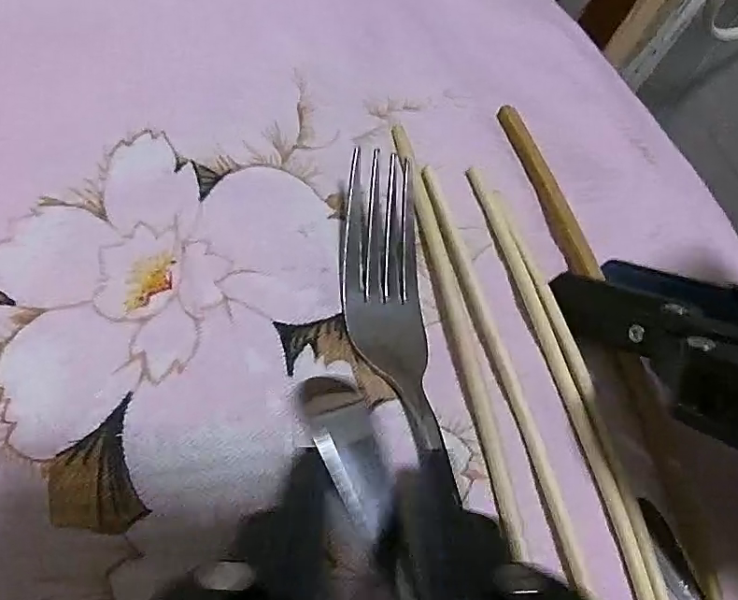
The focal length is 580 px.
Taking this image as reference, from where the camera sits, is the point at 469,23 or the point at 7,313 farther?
the point at 469,23

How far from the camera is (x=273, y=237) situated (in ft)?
0.503

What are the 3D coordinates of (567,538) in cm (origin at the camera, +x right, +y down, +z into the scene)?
(5.2, 6.2, 13.4)

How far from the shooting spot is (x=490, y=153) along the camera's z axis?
0.215m

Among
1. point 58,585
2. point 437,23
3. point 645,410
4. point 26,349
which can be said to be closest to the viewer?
point 58,585

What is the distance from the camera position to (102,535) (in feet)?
0.323

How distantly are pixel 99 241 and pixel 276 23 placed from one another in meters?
0.128

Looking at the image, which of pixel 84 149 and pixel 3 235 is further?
pixel 84 149

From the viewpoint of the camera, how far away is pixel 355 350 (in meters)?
0.145

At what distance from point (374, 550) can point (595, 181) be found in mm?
182

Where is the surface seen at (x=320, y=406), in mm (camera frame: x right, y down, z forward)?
(-11, 24, 130)

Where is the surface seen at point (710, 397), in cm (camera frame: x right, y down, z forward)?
(7.3, 2.0, 10.6)

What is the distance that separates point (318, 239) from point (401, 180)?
0.043 metres

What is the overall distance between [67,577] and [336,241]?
0.111m

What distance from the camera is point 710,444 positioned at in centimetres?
16.8

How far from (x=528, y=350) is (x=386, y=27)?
161mm

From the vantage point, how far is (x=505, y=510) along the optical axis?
13.4cm

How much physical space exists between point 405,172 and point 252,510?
122 mm

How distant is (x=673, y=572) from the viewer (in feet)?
0.448

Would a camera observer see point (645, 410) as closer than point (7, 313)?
No

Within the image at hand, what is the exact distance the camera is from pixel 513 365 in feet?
0.529

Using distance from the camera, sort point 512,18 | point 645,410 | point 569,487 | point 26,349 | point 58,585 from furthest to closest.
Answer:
point 512,18 → point 645,410 → point 569,487 → point 26,349 → point 58,585

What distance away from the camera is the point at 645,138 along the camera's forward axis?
0.276 meters
